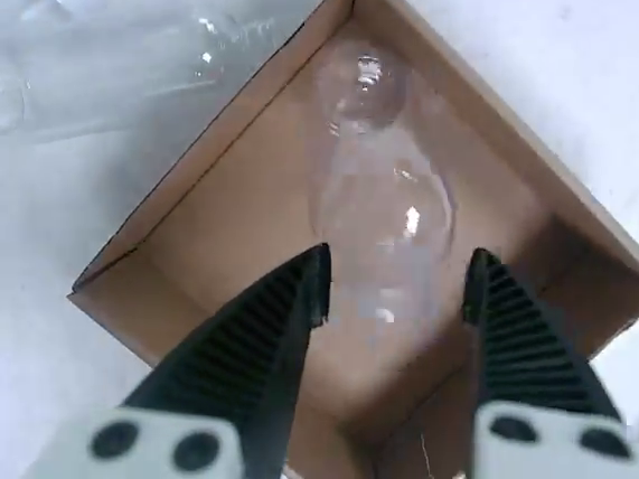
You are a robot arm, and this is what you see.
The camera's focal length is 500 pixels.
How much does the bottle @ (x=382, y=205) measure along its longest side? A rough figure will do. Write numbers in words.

Thirteen centimetres.

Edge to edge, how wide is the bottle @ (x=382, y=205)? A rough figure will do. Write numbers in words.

Six centimetres.

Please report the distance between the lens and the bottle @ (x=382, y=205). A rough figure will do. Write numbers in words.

Twenty-three centimetres.

